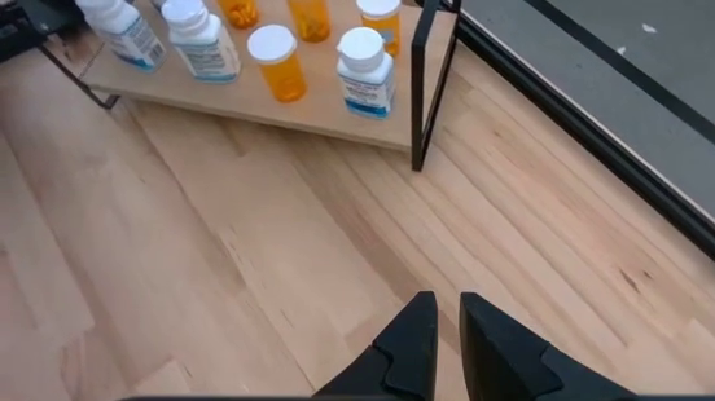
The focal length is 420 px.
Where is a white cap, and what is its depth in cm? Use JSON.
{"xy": [272, 43], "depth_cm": 40.4}
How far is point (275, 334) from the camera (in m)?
0.406
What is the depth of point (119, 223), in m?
0.456
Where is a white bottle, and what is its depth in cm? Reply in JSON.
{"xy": [367, 64], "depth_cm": 37.7}
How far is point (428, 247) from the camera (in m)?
0.438
